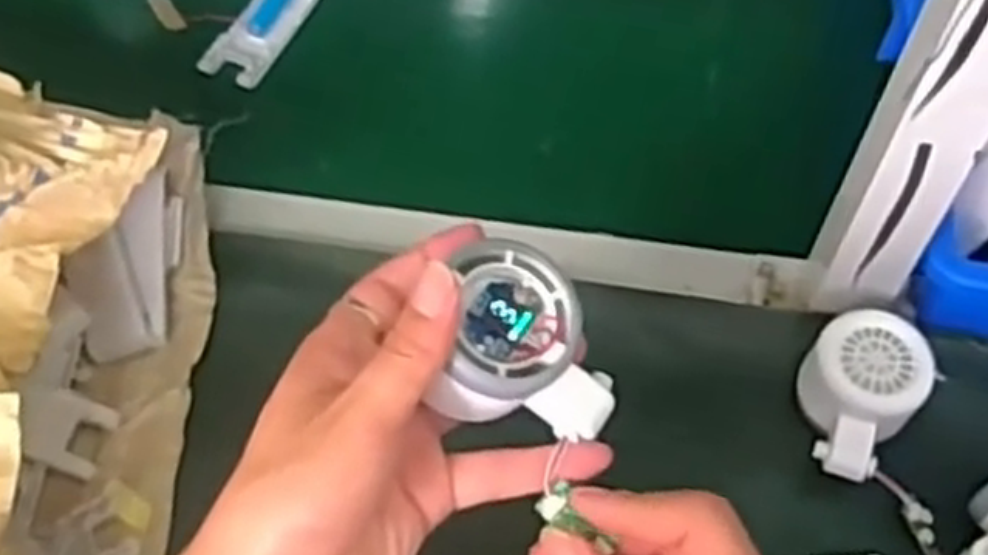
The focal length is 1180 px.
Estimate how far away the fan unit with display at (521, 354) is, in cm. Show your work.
Edge pixels: (481, 239), (481, 425)
Physical span ≈ 7.0 cm
Span in pixels = 425 - 239 = 186 px
Depth = focal length · physical span / span in pixels = 1180 · 7.0 / 186 = 44.4 cm
